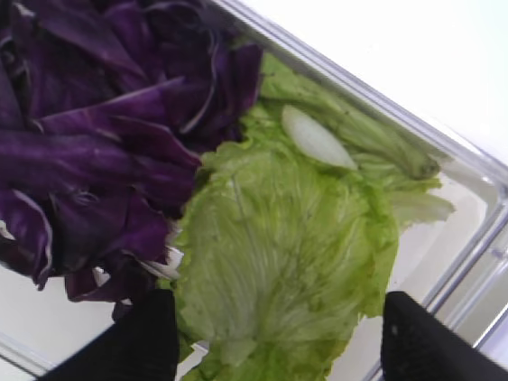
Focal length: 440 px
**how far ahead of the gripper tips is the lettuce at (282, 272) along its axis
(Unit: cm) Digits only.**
3.5

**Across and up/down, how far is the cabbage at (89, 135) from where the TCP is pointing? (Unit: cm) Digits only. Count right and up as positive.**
[-6.3, +4.1]

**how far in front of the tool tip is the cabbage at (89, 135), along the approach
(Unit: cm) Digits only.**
4.7

